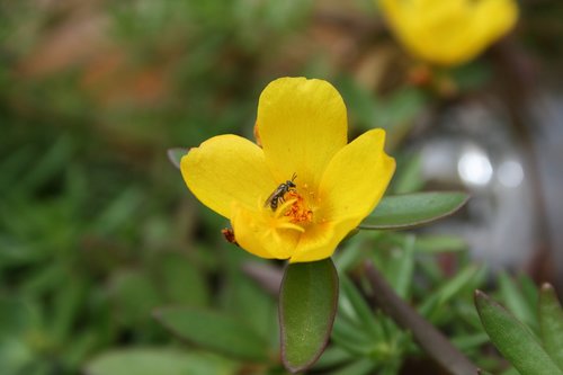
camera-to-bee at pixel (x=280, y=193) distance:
173 mm
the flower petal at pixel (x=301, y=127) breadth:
13 mm
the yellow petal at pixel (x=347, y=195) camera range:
170 mm
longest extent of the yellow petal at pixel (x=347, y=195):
20 mm
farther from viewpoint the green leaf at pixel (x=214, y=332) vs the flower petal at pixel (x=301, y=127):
the green leaf
